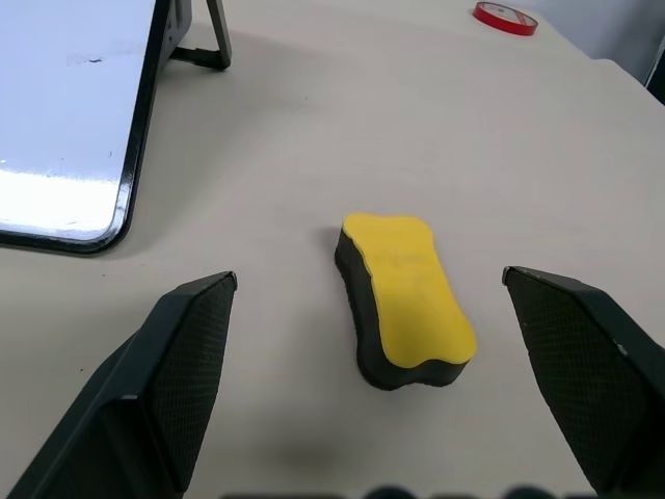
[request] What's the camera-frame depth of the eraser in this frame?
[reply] 0.137 metres
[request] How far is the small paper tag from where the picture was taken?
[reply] I can't spot any small paper tag.
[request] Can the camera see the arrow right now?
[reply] No
